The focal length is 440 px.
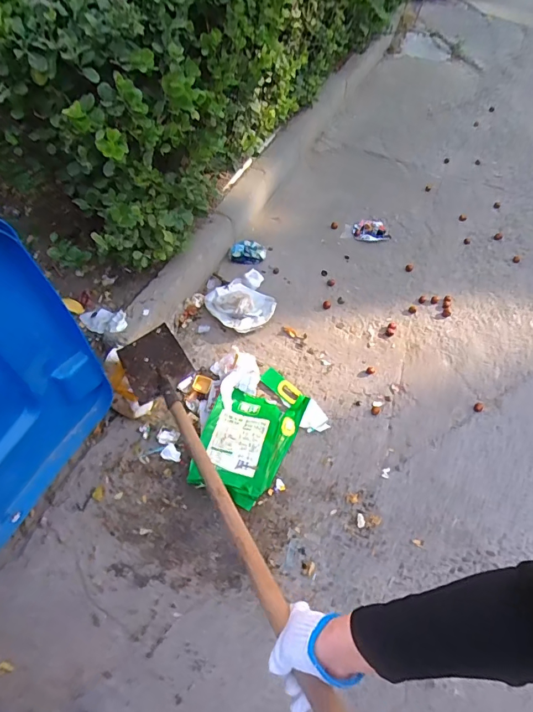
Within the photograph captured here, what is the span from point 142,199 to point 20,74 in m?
0.455

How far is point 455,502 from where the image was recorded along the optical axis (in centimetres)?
141.1

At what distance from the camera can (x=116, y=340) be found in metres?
1.559

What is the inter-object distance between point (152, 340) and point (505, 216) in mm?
2048

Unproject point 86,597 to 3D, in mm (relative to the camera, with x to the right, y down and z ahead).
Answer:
(-497, 667, 1205)

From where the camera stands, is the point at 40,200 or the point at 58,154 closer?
the point at 58,154

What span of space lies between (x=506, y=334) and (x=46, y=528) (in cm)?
187.6

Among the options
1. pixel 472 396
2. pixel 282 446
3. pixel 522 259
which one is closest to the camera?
pixel 282 446

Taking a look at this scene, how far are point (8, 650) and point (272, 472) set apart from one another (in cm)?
84.1

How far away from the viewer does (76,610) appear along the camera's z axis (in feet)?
3.879

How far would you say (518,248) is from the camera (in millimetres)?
2195

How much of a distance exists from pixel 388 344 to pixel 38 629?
148.7 cm

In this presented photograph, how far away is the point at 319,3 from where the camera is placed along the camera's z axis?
2027 millimetres

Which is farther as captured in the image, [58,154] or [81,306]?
[81,306]

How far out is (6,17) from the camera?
938mm

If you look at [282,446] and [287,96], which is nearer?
[282,446]

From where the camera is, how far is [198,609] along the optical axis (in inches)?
47.68

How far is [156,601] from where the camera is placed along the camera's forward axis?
1215 millimetres

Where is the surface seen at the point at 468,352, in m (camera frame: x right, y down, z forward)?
(0.822, -0.012, 1.774)

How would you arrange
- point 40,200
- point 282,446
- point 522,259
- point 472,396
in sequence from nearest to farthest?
point 282,446, point 472,396, point 40,200, point 522,259

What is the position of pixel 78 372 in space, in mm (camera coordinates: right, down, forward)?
(-436, 39, 1011)

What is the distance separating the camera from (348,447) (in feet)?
4.940

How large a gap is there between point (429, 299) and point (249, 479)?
1176mm
